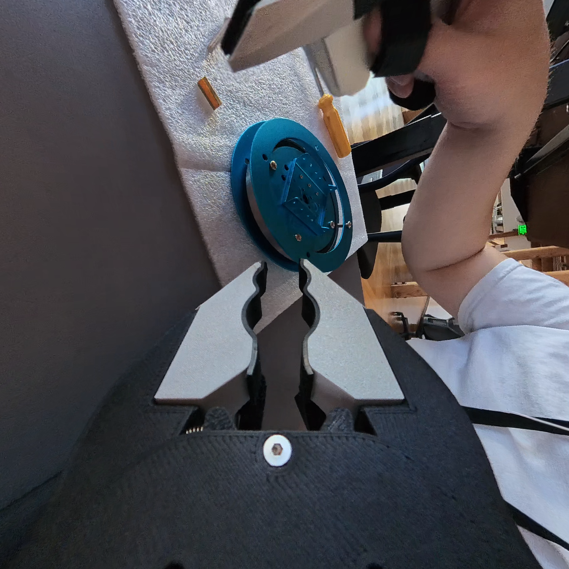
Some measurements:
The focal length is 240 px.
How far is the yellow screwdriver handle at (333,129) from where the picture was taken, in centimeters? 28.8
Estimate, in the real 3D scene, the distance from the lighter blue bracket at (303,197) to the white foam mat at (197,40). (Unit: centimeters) 11.4
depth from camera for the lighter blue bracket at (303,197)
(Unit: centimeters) 18.7
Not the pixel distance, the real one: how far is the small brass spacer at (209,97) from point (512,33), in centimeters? 16.7
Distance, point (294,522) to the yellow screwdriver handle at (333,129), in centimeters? 34.1
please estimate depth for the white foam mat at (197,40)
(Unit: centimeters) 14.7
